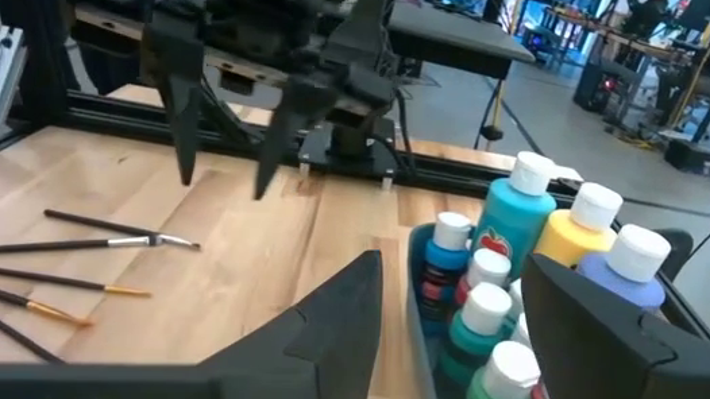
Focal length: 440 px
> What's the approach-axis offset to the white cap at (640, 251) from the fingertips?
About 4.7 in
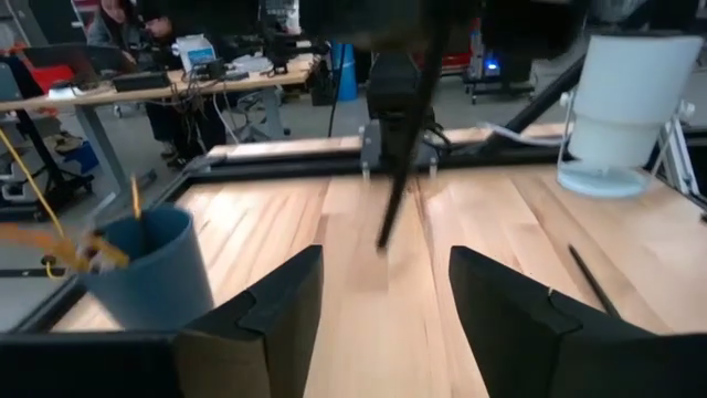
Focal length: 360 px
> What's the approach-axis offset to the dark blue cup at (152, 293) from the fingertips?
About 4.6 in
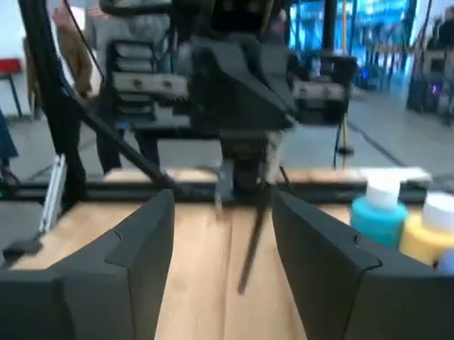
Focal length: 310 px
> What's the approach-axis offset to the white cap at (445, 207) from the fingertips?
About 5.0 in
